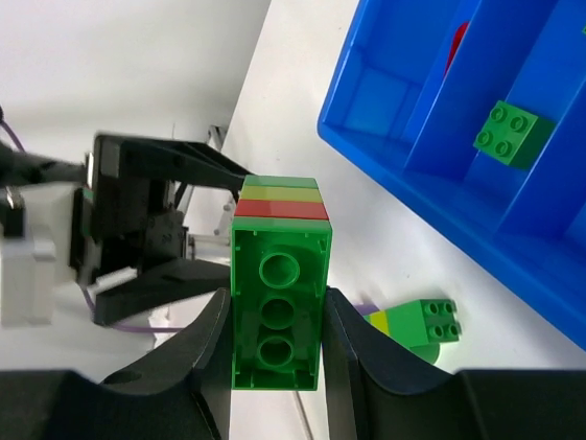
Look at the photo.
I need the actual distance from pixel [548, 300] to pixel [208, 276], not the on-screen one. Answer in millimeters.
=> 204mm.
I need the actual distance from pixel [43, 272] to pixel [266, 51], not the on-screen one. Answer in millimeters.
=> 564mm.
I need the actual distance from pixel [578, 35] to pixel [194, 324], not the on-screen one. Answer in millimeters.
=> 269mm.
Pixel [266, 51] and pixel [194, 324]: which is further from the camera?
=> Pixel [266, 51].
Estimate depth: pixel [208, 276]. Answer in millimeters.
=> 287mm.
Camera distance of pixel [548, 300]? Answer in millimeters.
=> 163mm.
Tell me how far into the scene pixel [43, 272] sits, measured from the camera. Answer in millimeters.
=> 186mm.
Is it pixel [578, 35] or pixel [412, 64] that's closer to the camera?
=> Pixel [578, 35].
